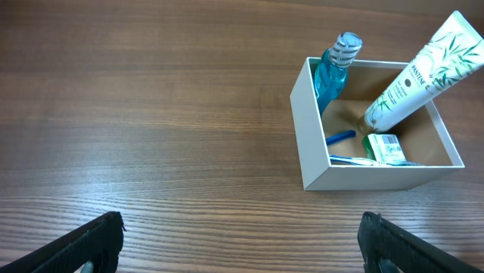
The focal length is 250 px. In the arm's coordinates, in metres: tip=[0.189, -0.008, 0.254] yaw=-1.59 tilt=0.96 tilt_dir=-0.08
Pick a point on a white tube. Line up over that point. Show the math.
White tube: at (449, 58)
Spot straight below the gripper: (223, 258)
Offset right in the picture ≈ 0.260 m
Offset up in the picture ≈ 0.211 m
Picture right, in the arm's axes = (cos(yaw), sin(yaw)) = (cos(-1.59), sin(-1.59)) = (-0.019, -1.000)
Picture up, in the arm's axes = (-sin(yaw), cos(yaw)) = (1.000, -0.019)
Move = offset right × picture right + offset up × picture up = 0.260 × (-0.019, -1.000) + 0.211 × (1.000, -0.019) = (0.206, -0.264) m
New position = tip + move = (0.189, -0.008) + (0.206, -0.264) = (0.395, -0.272) m
Length of the move = √(0.206² + (-0.264)²) = 0.335 m
Lined up before moving (within 0.02 m)? 0.335 ≥ 0.02, so no
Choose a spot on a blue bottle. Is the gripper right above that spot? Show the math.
Blue bottle: at (338, 57)
Spot straight below the gripper: (223, 258)
Offset right in the picture ≈ 0.133 m
Offset up in the picture ≈ 0.224 m
Picture right, in the arm's axes = (cos(yaw), sin(yaw)) = (cos(-1.59), sin(-1.59)) = (-0.019, -1.000)
Picture up, in the arm's axes = (-sin(yaw), cos(yaw)) = (1.000, -0.019)
Move = offset right × picture right + offset up × picture up = 0.133 × (-0.019, -1.000) + 0.224 × (1.000, -0.019) = (0.221, -0.137) m
New position = tip + move = (0.189, -0.008) + (0.221, -0.137) = (0.410, -0.145) m
Length of the move = √(0.221² + (-0.137)²) = 0.260 m
Lined up (within 0.02 m)? 0.260 ≥ 0.02, so no
